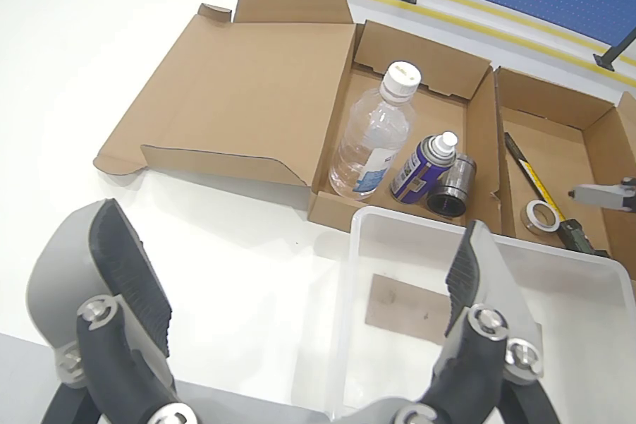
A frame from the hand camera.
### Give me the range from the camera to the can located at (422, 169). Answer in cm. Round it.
~38 centimeters.

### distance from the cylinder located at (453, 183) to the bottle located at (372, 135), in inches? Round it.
~6 inches.

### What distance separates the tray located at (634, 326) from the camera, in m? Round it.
~0.31 meters.

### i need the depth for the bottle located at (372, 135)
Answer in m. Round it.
~0.33 meters.

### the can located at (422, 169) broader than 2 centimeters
Yes.

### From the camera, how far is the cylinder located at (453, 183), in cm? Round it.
~41 centimeters.

